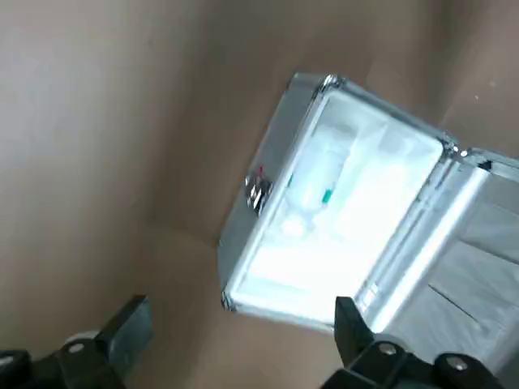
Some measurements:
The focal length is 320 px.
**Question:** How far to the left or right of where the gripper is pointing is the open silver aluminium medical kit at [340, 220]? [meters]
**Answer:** 0.086 meters to the right.

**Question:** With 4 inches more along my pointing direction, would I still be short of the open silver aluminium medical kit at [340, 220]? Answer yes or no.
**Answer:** Yes.

